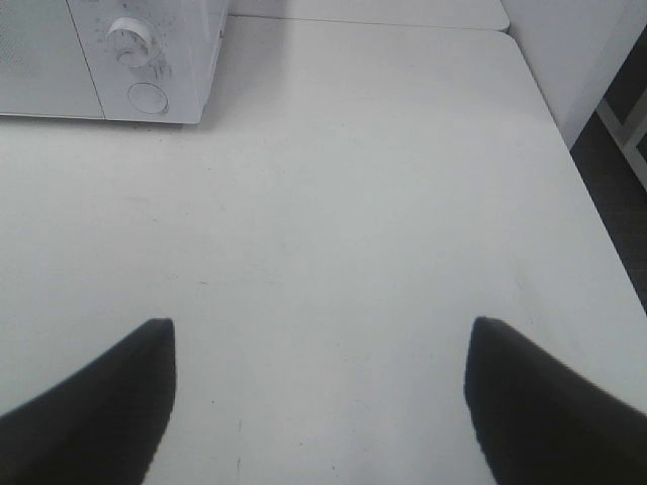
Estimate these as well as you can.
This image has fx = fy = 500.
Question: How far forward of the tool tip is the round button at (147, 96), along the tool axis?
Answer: Roughly 395 millimetres.

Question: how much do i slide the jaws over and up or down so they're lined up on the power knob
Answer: Left by 149 millimetres; up by 62 millimetres.

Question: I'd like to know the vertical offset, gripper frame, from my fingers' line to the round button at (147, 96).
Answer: Up by 13 millimetres.

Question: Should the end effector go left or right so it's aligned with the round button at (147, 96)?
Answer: Left.

